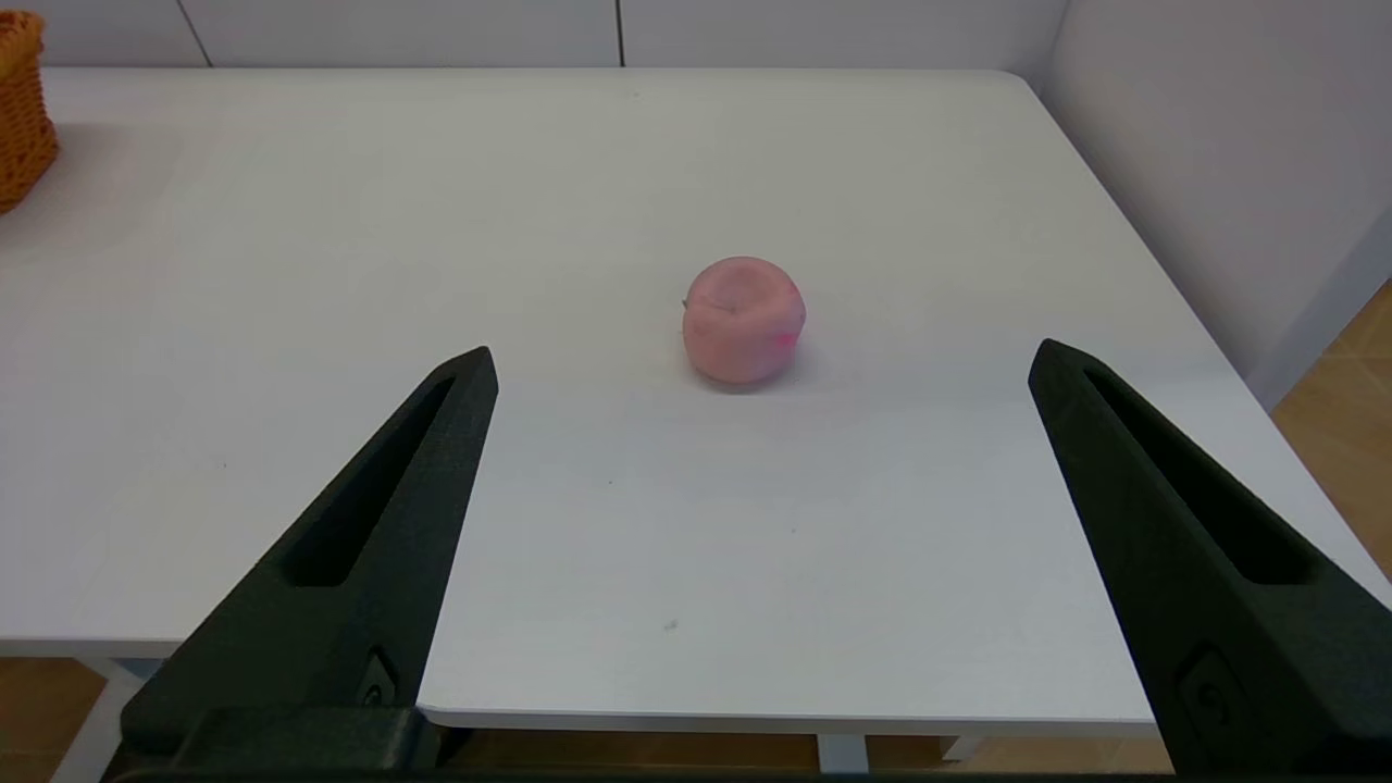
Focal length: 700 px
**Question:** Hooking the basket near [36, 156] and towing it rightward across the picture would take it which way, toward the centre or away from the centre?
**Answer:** toward the centre

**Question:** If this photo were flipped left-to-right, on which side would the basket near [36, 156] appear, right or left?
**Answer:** right

